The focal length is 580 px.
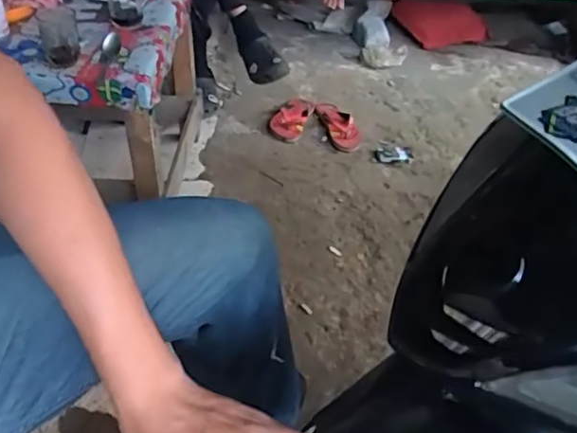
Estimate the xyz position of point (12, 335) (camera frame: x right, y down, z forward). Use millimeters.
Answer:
(-234, 101, 482)

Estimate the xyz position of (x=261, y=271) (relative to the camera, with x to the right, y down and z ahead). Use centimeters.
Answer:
(-3.0, 6.1, 64.8)

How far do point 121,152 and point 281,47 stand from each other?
2.810ft

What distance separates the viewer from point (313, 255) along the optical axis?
4.642 ft

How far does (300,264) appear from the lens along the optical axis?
138.4 centimetres

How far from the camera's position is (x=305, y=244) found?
4.710ft

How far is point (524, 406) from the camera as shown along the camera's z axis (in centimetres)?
36.6

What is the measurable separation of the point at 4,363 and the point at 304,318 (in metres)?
0.844

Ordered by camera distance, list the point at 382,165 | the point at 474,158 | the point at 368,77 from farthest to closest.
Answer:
the point at 368,77 → the point at 382,165 → the point at 474,158

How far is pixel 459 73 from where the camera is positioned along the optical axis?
95.52 inches

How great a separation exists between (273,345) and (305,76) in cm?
137.5

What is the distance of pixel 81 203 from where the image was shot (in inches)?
16.06

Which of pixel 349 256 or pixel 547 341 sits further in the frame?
pixel 349 256

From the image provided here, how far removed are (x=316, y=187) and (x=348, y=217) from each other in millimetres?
128

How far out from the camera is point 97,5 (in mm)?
1190

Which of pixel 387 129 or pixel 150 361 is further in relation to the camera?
pixel 387 129

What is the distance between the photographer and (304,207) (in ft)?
5.002

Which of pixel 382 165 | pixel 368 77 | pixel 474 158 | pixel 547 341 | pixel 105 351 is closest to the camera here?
pixel 547 341

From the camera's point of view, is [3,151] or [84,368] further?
[84,368]

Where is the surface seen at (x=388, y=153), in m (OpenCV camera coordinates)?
(0.306, -0.196, 1.784)

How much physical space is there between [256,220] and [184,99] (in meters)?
0.913

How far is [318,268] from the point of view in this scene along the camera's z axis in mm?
1385

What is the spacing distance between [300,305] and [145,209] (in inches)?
29.60
